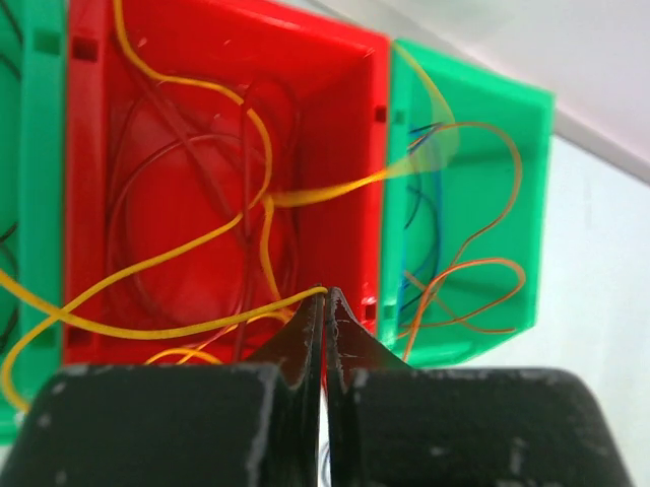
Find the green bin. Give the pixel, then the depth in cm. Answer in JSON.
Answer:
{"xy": [532, 203], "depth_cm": 23.6}

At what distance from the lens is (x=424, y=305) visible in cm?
28.3

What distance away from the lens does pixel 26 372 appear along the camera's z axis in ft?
0.397

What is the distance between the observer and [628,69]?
0.988ft

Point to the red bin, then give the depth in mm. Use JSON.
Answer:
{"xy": [344, 203], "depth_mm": 191}

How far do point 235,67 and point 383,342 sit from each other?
0.147 meters

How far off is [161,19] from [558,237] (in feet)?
1.233

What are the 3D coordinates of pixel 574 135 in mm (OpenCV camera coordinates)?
(240, -109, 383)

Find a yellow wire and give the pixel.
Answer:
(203, 326)

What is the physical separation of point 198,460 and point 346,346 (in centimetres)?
6.0

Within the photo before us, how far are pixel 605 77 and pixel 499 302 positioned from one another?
0.708 feet

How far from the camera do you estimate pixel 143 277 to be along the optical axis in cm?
19.8

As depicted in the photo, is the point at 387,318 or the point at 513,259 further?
the point at 513,259

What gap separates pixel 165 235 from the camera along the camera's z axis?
201 millimetres

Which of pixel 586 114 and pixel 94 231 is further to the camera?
pixel 586 114

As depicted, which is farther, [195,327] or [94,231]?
[195,327]

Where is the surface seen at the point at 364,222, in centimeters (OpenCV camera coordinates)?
(1.6, -1.1, 17.8)

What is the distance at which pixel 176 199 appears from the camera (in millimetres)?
203

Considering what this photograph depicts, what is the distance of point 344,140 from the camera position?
0.626 feet

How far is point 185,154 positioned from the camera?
0.203 m
